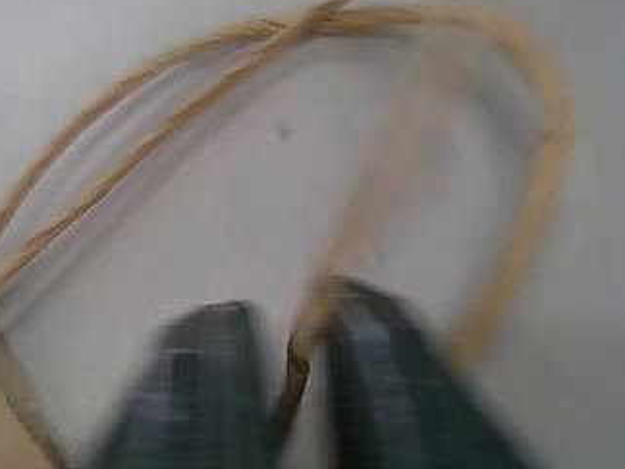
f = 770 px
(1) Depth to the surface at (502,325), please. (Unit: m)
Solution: 0.098 metres
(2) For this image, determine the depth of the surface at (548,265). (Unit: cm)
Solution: 10.0 centimetres
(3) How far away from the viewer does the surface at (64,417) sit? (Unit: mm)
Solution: 114 millimetres
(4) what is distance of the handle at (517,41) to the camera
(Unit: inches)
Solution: 4.4 inches
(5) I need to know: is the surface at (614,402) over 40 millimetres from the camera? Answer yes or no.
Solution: Yes
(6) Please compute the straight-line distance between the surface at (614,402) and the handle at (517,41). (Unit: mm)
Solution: 52 millimetres
